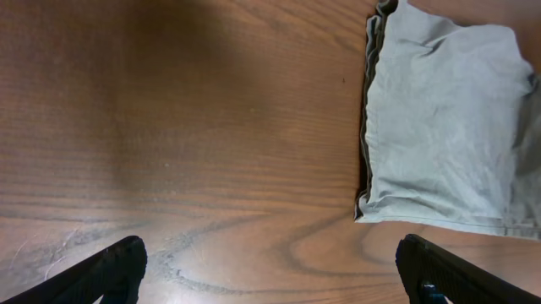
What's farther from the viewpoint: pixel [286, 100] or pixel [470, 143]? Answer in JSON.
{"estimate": "pixel [470, 143]"}

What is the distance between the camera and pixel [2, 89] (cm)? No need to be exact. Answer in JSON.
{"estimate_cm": 18}

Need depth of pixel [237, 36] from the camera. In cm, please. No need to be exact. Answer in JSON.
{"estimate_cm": 25}

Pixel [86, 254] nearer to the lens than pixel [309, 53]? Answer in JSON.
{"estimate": true}

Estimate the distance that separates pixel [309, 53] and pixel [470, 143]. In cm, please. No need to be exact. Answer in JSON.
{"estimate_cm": 30}

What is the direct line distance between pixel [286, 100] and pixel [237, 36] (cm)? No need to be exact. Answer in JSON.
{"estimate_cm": 7}

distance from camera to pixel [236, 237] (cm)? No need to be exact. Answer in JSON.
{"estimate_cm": 25}

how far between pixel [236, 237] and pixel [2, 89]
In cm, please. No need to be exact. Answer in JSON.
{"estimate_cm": 20}

